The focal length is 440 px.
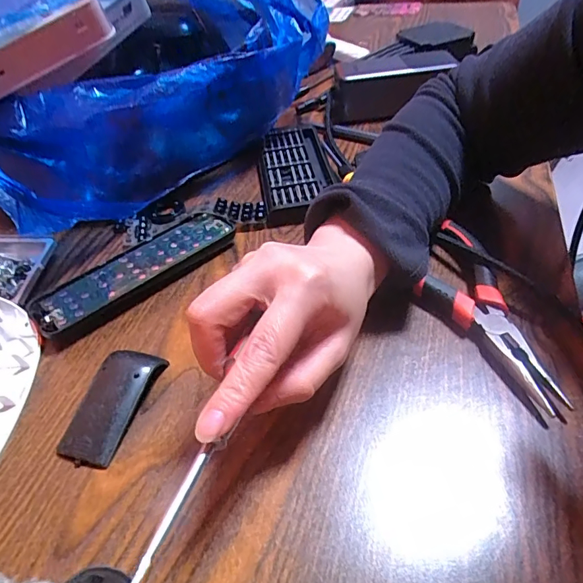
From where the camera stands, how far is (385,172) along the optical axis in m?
0.295

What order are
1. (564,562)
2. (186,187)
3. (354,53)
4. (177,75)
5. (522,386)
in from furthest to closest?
(354,53)
(186,187)
(177,75)
(522,386)
(564,562)

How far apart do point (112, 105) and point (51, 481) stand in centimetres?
27.4

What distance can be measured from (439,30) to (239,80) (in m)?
0.310

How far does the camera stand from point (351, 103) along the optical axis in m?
0.474

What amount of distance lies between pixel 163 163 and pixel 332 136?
0.585 ft

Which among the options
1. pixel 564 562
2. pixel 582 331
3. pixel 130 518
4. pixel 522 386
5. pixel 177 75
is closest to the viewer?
pixel 564 562

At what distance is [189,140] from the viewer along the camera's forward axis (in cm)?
39.9

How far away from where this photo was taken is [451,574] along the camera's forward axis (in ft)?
0.612

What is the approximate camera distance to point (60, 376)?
279mm

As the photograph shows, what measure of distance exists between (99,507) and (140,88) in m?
0.299

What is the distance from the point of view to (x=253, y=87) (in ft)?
1.275

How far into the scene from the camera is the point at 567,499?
20.3 centimetres

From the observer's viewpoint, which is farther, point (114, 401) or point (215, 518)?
point (114, 401)

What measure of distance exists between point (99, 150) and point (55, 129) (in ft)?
0.117

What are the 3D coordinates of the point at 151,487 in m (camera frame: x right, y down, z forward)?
(-0.071, 0.099, 0.223)

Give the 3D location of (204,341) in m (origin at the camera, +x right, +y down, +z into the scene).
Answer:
(-0.039, 0.022, 0.196)

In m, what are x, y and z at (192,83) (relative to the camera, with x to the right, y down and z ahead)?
(-0.081, -0.170, 0.360)

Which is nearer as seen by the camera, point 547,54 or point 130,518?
point 130,518

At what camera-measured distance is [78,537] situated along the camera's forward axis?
8.22 inches

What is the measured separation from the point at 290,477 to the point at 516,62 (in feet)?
0.936

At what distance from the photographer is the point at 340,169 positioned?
0.403 meters

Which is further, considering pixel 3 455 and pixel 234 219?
pixel 234 219
